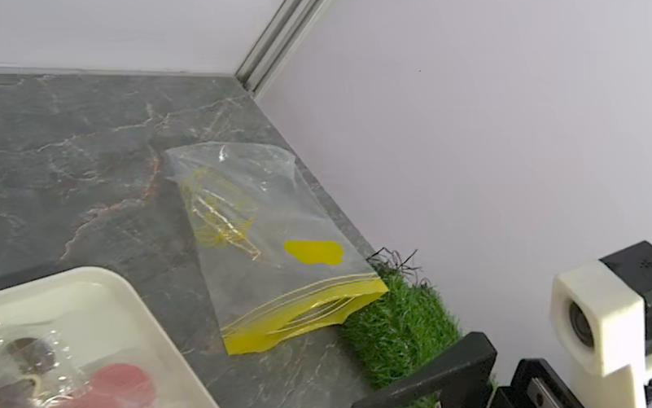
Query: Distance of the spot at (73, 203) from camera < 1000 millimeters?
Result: yes
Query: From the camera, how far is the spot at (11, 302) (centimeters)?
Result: It's roughly 41.5 centimeters from the lens.
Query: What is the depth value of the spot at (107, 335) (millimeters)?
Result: Around 442 millimeters.
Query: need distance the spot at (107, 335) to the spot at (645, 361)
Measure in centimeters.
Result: My estimate is 38.2 centimeters.
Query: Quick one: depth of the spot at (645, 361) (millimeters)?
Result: Its depth is about 170 millimeters.
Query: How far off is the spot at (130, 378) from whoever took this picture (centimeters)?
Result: 41.4 centimeters.
